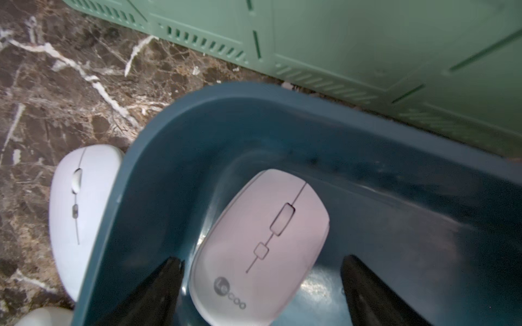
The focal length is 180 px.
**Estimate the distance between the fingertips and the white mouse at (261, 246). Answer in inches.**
0.4 inches

